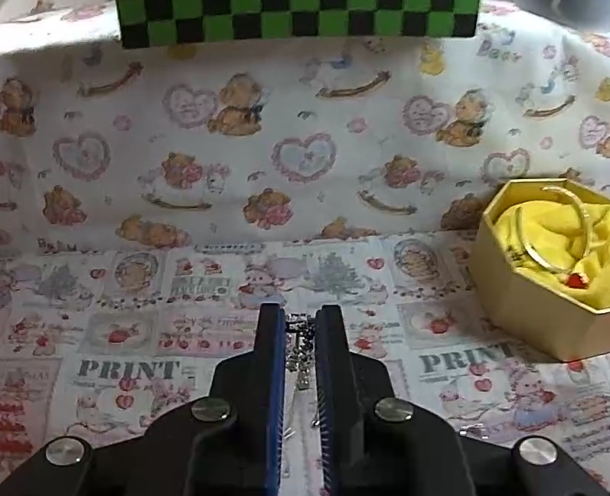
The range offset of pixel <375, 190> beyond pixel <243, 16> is 10.0 centimeters.
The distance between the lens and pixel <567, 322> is 21.2 centimeters.
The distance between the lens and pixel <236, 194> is 27.8 centimeters.
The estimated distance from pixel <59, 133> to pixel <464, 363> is 25.6 centimeters.
